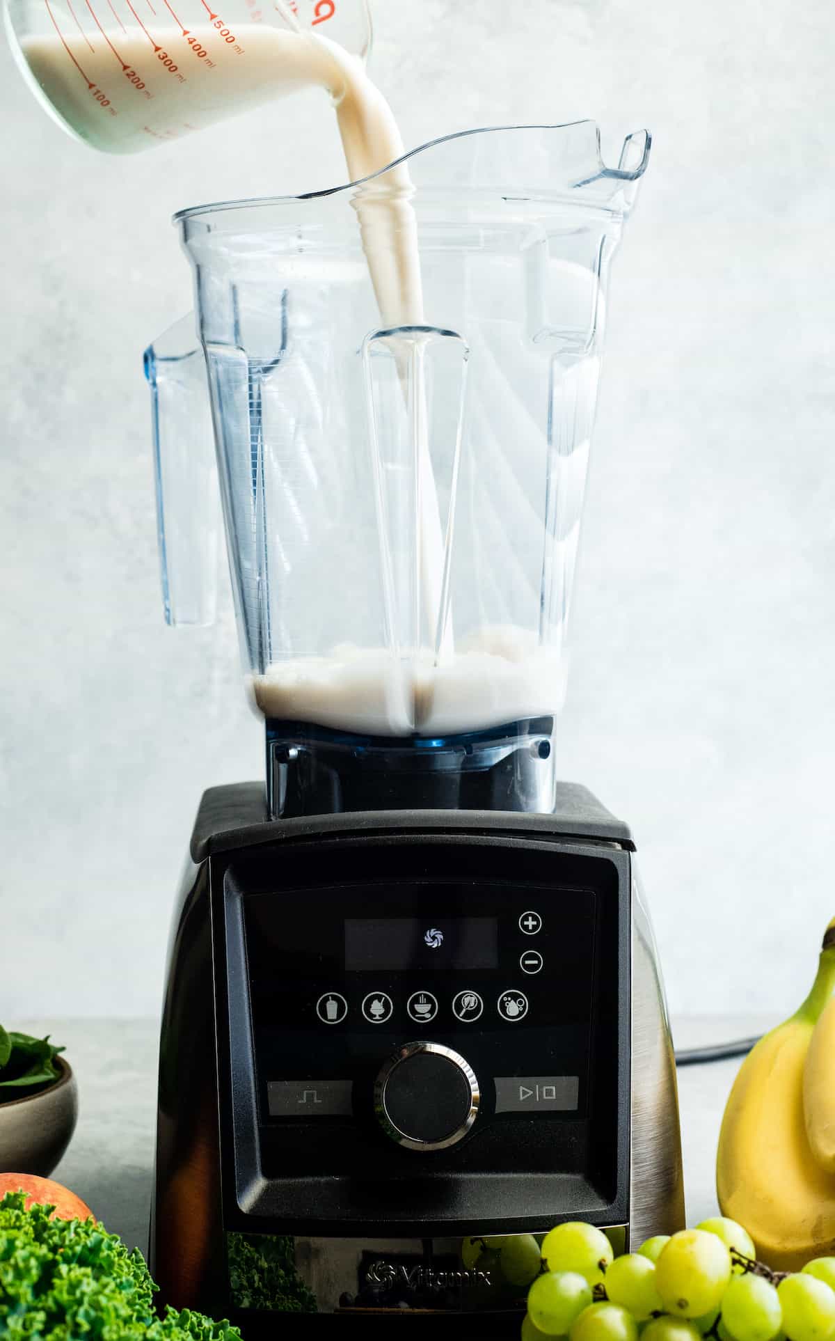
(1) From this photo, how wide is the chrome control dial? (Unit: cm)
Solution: 3.7 cm
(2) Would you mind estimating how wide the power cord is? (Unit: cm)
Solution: 0.9 cm
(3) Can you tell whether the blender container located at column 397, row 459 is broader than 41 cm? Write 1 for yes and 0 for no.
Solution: 0
